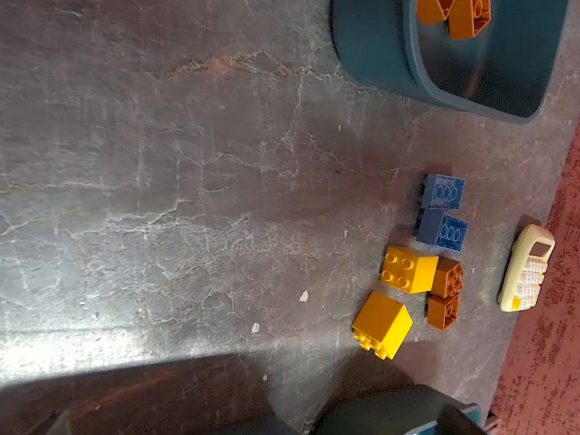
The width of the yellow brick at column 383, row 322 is 1.7 inches.
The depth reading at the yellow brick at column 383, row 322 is 12.6 inches.
